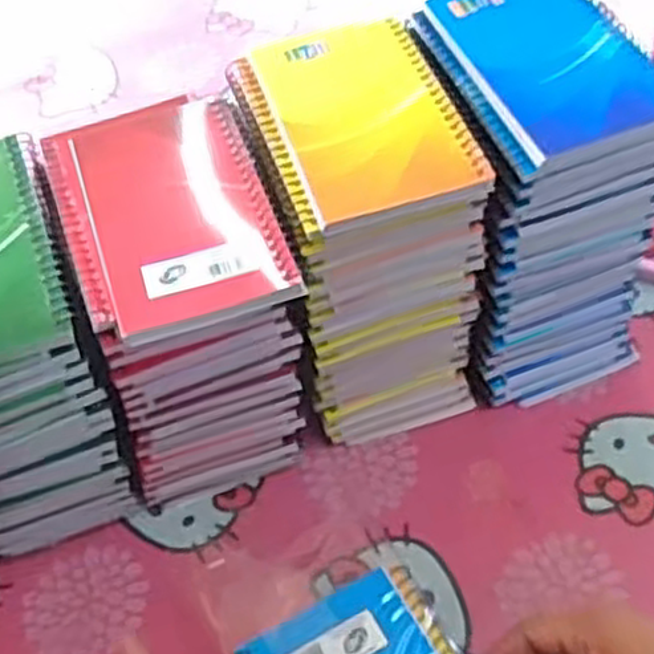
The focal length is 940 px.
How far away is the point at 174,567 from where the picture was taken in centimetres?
51.7

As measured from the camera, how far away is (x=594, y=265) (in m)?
0.512

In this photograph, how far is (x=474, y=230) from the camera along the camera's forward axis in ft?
1.481

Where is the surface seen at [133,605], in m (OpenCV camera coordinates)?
(-0.105, 0.151, 0.505)

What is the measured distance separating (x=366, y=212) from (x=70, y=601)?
0.270 meters

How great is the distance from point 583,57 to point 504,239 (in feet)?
0.318

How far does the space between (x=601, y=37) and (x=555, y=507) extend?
25.2 centimetres

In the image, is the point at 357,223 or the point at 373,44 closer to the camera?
the point at 357,223

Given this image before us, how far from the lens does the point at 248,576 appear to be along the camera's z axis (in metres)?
0.509

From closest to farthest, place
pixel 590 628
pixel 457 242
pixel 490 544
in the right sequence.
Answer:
pixel 590 628
pixel 457 242
pixel 490 544

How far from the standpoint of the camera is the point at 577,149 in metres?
0.433

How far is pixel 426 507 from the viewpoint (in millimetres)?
531

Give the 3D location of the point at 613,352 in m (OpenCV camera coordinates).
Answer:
(0.171, 0.015, 0.565)

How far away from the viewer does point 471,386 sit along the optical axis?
0.556m

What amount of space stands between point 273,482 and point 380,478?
62mm

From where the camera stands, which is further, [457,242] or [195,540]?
[195,540]

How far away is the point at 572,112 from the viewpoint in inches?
17.61

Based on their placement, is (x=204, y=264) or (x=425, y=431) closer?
(x=204, y=264)

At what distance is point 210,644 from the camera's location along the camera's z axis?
0.491m

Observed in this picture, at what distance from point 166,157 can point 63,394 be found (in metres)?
0.127

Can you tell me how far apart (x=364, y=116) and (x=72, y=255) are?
15.4 cm

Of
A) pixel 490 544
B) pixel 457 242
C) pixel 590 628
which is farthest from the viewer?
pixel 490 544

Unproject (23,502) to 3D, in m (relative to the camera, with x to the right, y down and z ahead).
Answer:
(-0.155, 0.090, 0.475)
